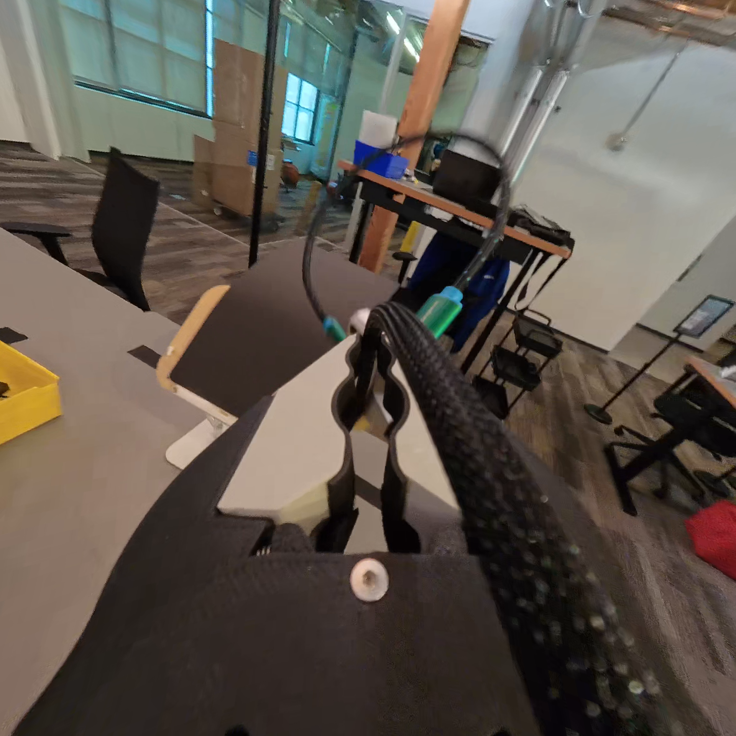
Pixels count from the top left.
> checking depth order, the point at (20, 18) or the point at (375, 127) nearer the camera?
That's the point at (375, 127).
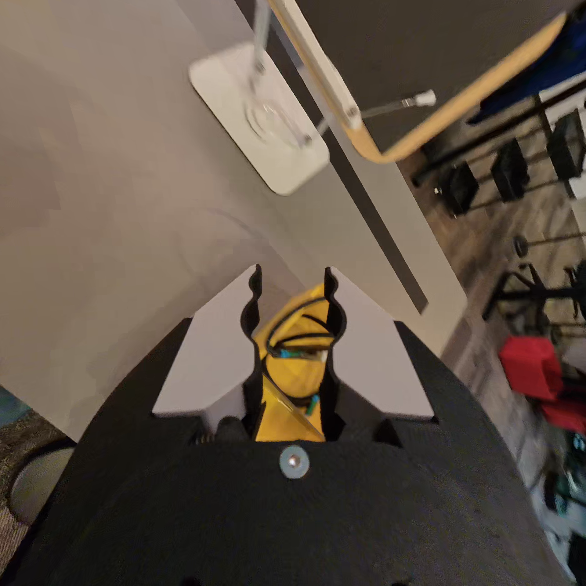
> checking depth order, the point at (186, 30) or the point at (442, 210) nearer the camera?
That's the point at (186, 30).
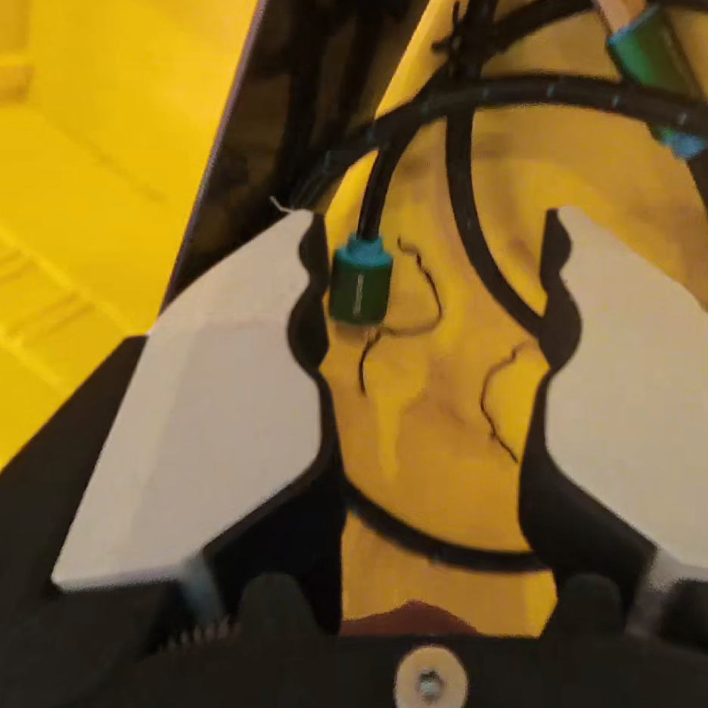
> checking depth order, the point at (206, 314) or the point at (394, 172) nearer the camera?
That's the point at (206, 314).
